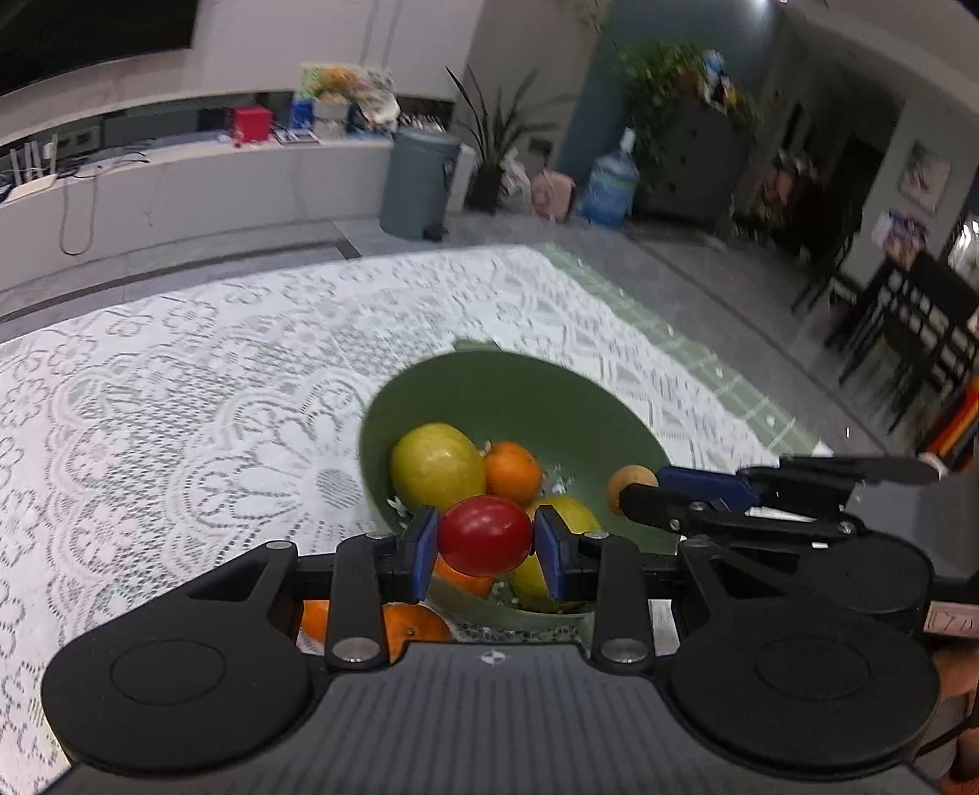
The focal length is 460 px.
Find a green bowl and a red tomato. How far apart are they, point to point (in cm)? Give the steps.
Green bowl: pixel (497, 395), depth ≈ 33.3 cm
Red tomato: pixel (484, 534), depth ≈ 13.8 cm
Difference across the image ≈ 4.9 cm
Depth difference = 33.3 − 13.8 = 19.5 cm
Distance = √(difference across the image² + depth difference²) = √(4.9² + 19.5²) = 20.1 cm
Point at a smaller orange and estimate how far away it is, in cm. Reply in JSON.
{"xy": [514, 476], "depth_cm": 30.0}
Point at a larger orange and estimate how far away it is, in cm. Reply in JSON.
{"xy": [405, 622], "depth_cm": 21.1}
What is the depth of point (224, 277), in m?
1.17
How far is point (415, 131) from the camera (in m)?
1.41
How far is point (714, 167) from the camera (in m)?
2.66
